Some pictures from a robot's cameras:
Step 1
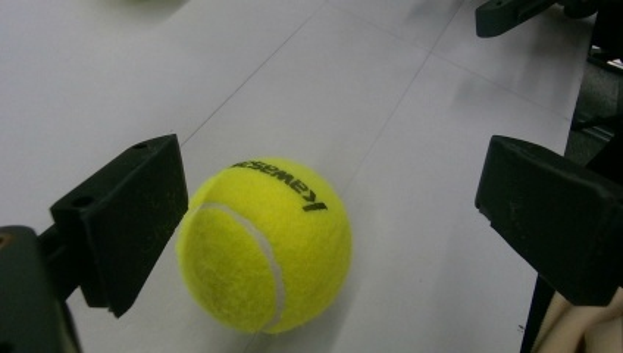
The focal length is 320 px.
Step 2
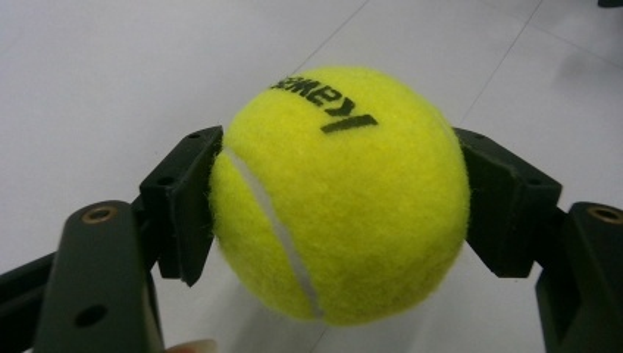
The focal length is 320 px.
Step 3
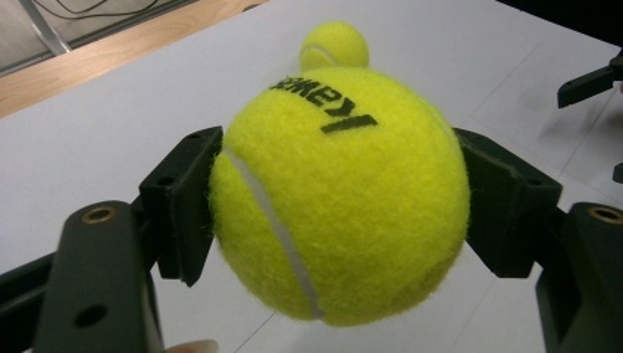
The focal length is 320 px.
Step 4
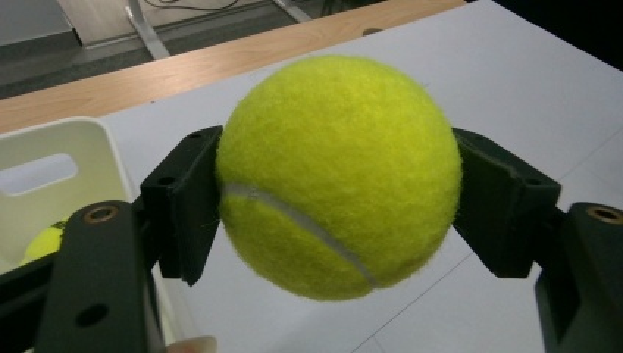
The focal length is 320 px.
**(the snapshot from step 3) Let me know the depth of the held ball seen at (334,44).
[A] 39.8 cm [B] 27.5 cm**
B

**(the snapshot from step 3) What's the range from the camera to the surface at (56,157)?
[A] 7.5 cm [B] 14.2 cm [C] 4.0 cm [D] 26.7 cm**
D

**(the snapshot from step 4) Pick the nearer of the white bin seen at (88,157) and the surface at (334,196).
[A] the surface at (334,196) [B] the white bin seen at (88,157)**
A

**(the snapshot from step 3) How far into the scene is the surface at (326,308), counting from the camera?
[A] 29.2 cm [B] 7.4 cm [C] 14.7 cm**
B

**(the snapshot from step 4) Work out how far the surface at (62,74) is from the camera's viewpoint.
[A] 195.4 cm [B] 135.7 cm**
B

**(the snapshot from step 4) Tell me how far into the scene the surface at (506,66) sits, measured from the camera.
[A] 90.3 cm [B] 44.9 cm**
B

